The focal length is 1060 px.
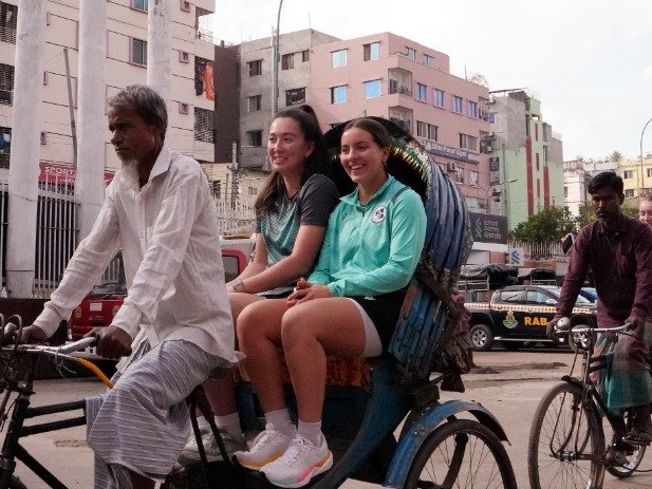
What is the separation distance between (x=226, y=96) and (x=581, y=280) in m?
64.0

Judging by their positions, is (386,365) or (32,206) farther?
(32,206)

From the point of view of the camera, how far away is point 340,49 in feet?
230

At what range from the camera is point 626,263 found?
6085 mm

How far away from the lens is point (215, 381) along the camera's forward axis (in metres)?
4.08

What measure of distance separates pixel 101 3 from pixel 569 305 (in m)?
13.9

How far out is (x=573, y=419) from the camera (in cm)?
568

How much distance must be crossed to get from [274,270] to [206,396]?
2.08 feet

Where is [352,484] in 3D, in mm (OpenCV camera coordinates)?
(181, 1530, 6878)

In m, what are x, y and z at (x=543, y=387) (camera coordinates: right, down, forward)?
(2.95, 1.94, 14.21)

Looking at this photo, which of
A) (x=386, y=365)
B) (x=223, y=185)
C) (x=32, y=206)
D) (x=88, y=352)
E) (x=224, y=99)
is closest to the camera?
(x=88, y=352)

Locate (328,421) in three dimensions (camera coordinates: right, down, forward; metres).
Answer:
(0.02, 0.67, 4.07)

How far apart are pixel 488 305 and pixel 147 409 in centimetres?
2014

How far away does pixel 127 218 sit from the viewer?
12.9 feet

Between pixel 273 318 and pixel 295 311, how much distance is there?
5.7 inches

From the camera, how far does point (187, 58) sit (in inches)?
2090

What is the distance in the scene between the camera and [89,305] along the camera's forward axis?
14638 millimetres

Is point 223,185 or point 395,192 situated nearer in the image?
point 395,192

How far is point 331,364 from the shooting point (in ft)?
13.1

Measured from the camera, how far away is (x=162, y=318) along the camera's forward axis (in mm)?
3804

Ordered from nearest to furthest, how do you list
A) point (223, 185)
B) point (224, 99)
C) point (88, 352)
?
point (88, 352) < point (223, 185) < point (224, 99)

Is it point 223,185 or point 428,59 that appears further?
point 428,59

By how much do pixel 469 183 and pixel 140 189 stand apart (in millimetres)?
71832
